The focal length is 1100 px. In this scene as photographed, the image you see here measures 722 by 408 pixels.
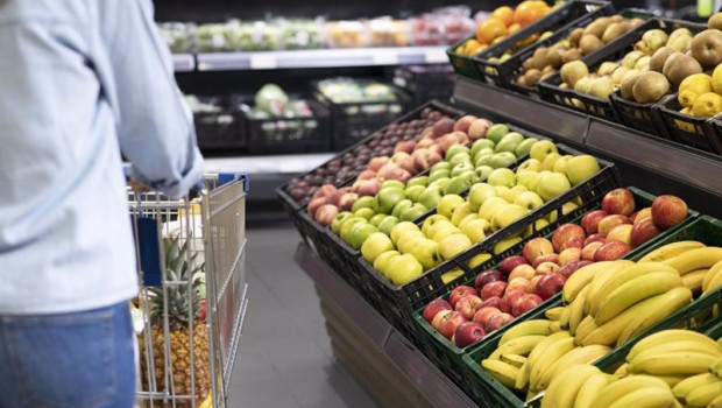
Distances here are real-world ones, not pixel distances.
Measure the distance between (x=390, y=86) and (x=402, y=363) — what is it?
169 inches

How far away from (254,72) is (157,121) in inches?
236

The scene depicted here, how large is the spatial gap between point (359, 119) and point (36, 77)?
5.43m

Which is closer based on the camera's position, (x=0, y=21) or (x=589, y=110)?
(x=0, y=21)

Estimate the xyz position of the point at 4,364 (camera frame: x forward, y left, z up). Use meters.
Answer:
(1.82, 0.59, -0.26)

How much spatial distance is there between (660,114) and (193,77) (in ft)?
16.3

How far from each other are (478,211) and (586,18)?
133cm

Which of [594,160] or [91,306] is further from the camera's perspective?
[594,160]

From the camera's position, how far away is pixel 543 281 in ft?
10.2

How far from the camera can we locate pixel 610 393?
2.31m

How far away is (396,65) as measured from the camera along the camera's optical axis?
310 inches

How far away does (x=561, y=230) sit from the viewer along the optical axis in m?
3.39

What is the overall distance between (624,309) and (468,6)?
5.62 m

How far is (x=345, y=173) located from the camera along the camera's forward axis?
487 cm

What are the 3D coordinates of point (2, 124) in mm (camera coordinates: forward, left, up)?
(1803, 587, 131)

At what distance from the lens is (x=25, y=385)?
72.2 inches

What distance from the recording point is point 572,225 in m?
3.39

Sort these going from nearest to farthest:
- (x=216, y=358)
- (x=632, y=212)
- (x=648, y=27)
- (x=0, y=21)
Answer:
(x=0, y=21)
(x=216, y=358)
(x=632, y=212)
(x=648, y=27)

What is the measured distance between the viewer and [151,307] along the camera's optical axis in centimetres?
294

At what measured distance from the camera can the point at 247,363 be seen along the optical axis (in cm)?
484

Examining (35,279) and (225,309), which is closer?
(35,279)

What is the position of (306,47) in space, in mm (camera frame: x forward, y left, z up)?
(7273, 358, 1035)

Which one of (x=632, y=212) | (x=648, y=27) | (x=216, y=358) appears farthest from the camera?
(x=648, y=27)
